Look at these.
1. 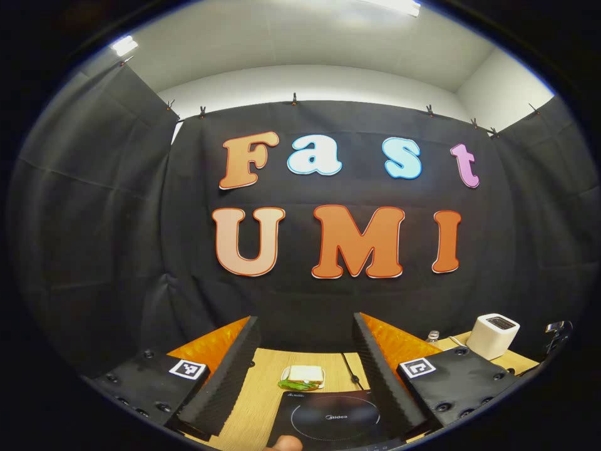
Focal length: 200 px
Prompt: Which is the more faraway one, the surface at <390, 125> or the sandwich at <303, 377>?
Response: the surface at <390, 125>

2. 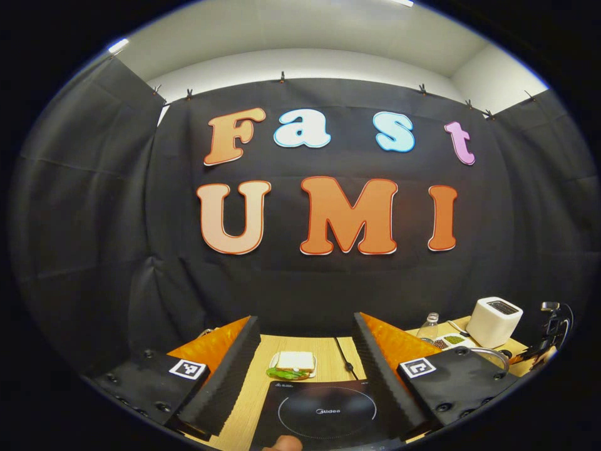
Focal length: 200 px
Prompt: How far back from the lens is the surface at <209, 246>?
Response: 73 cm

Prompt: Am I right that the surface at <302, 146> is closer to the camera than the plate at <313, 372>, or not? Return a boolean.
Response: false

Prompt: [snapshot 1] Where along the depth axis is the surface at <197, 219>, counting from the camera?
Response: 81 cm

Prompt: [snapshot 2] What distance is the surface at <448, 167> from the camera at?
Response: 63 cm

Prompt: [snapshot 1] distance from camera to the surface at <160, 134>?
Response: 74 cm

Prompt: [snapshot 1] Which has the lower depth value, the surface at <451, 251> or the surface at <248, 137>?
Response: the surface at <451, 251>

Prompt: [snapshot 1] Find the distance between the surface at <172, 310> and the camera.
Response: 66 cm

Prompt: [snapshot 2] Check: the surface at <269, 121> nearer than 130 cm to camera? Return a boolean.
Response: true

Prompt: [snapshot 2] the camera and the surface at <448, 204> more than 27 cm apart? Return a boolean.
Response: true

